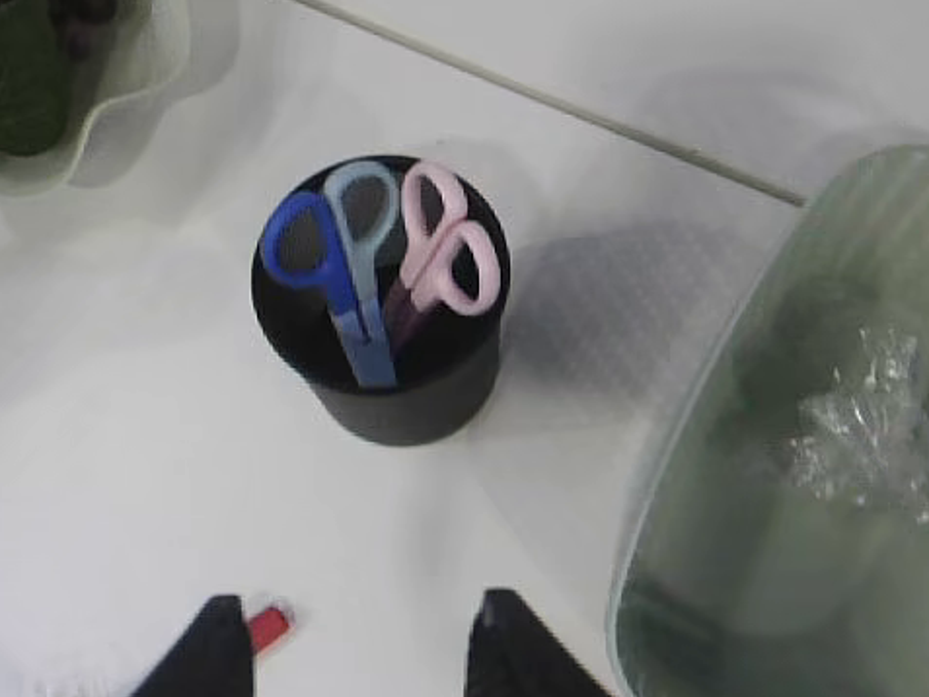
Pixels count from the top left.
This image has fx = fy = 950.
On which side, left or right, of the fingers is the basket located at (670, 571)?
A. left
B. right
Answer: B
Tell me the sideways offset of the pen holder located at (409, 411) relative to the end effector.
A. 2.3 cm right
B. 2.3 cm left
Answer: A
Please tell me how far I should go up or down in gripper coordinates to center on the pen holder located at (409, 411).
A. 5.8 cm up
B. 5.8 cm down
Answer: B
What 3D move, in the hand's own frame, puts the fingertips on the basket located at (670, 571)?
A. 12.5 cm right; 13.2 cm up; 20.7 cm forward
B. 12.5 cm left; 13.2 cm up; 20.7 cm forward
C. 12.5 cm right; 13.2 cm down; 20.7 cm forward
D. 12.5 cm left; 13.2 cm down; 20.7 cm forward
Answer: C
